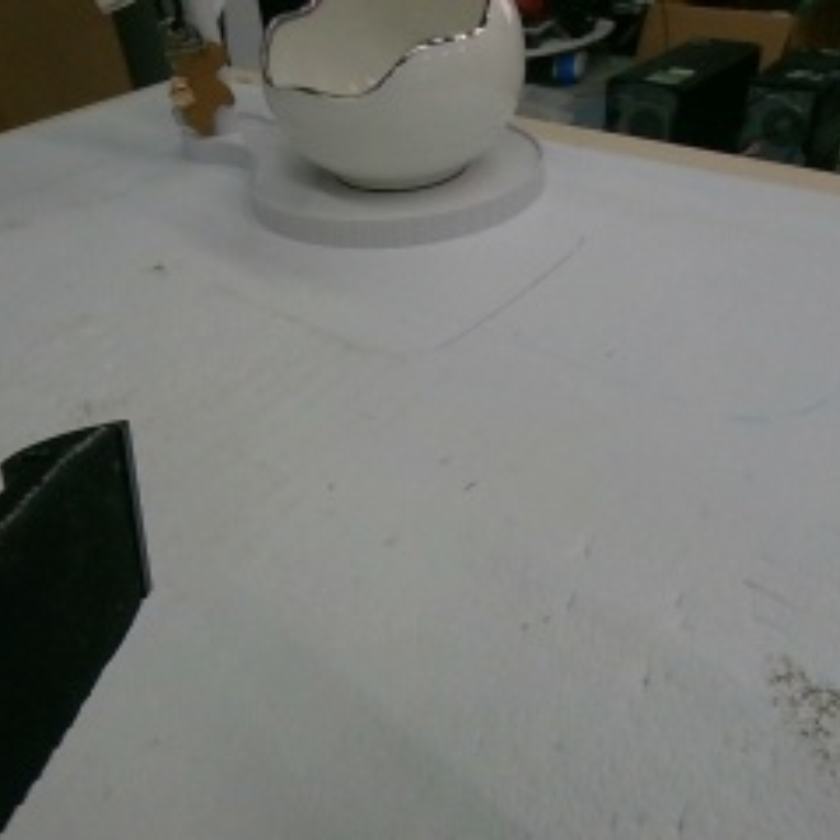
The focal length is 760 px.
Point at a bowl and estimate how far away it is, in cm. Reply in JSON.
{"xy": [390, 75], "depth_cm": 33.3}
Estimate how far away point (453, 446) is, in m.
0.253
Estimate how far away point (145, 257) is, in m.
0.385
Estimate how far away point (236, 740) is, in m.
0.177
